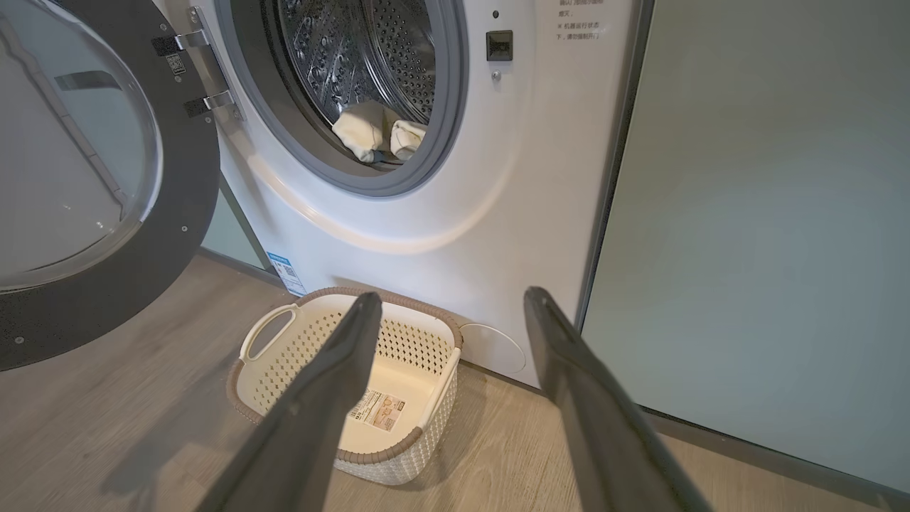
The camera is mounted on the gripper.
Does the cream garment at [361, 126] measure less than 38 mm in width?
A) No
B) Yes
A
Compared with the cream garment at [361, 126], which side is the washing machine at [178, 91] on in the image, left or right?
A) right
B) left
B
